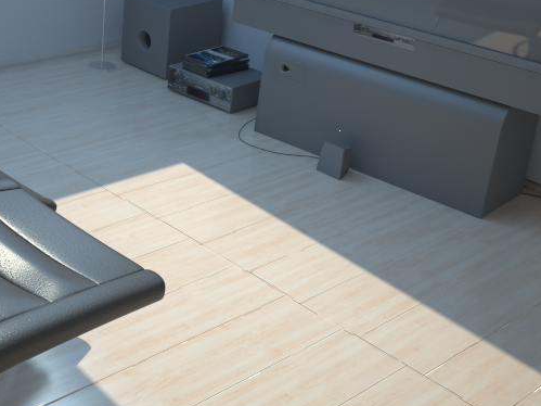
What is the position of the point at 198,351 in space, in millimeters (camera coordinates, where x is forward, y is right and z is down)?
(3018, -224, 457)

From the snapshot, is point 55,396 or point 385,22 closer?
point 55,396

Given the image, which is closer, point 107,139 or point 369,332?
point 369,332

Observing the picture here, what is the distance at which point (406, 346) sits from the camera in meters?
3.19

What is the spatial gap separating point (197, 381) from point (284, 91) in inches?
79.3

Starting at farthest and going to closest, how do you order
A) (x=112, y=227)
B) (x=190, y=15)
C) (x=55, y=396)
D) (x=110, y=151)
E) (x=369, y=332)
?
(x=190, y=15) > (x=110, y=151) > (x=112, y=227) > (x=369, y=332) > (x=55, y=396)

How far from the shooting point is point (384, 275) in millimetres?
3597

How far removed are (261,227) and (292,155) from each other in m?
0.77

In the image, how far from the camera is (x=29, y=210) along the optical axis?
2251 millimetres

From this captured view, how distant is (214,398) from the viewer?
2817mm

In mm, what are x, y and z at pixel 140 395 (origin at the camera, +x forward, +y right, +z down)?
(2785, -374, 550)

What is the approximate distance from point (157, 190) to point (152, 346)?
3.70ft

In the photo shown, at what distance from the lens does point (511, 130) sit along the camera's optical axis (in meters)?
4.06

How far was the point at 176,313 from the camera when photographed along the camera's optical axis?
126 inches

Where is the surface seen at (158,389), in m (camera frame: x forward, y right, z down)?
(2.82, -0.33, 0.54)

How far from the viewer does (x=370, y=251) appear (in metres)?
3.75

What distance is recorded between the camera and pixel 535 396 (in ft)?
9.96

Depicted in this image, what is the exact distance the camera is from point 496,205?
4218 millimetres

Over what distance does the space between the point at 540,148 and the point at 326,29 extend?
107 cm

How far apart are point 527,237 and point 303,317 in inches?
47.8

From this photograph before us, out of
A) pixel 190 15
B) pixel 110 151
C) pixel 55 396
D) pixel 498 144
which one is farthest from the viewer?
pixel 190 15

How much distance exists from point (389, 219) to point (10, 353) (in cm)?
250

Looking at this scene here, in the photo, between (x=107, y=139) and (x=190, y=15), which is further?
(x=190, y=15)
